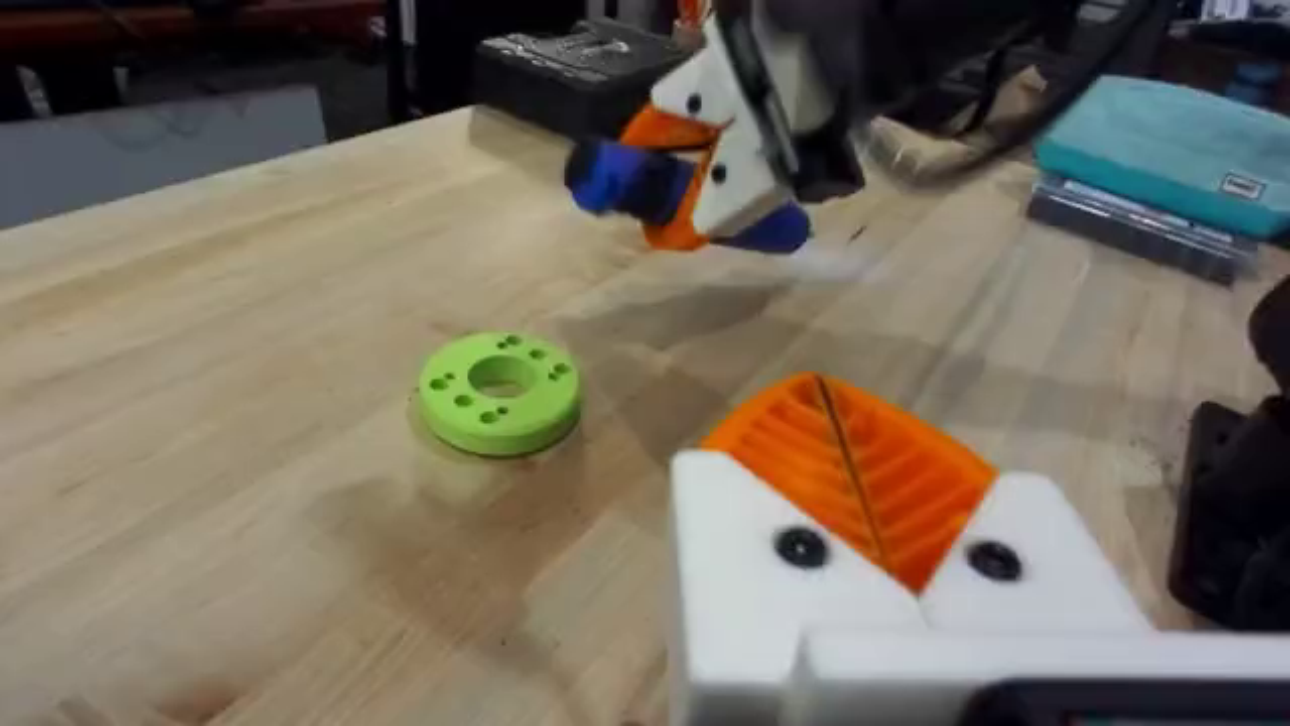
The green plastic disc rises 2.1 cm from the table.
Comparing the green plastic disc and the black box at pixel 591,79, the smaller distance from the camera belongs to the green plastic disc.
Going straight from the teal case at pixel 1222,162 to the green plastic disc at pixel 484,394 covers 70.3 cm.
